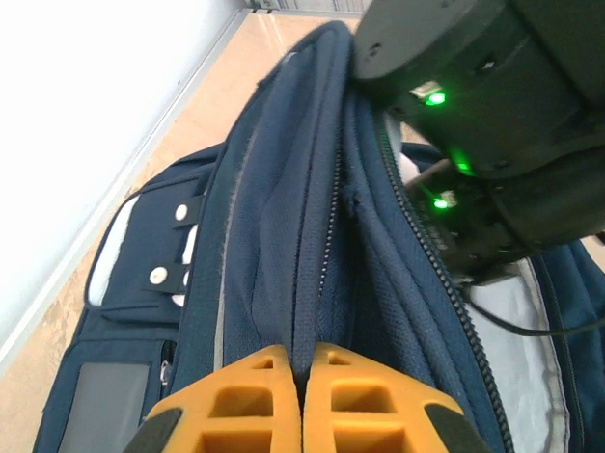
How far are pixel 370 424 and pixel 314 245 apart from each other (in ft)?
0.130

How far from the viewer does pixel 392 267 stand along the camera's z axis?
91mm

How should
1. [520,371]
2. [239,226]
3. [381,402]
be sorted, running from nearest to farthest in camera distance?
[381,402] < [239,226] < [520,371]

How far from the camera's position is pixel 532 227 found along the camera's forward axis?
0.431 feet

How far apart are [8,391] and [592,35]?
0.560 metres

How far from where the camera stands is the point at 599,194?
11.6cm

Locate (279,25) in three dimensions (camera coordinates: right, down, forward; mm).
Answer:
(-34, -295, 545)

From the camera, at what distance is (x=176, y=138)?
50.4 cm

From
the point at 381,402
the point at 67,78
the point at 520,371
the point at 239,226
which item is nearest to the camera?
the point at 381,402

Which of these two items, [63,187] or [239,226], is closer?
[239,226]

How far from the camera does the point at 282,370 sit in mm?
76

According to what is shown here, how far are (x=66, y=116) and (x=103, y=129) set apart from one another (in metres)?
0.055

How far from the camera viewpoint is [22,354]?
431 mm

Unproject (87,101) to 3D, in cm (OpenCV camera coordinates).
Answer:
(-29.0, -16.8, 49.6)

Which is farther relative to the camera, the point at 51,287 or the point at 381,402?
the point at 51,287

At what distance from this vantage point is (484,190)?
137 millimetres

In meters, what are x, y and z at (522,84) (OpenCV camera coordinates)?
(0.055, -0.036, 0.094)

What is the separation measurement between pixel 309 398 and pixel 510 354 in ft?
0.760

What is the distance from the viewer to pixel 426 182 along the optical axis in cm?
15.6

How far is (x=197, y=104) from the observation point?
1.708 feet

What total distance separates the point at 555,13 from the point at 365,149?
0.050 meters

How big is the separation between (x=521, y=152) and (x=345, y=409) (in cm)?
8.7

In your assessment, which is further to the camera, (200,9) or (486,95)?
(200,9)
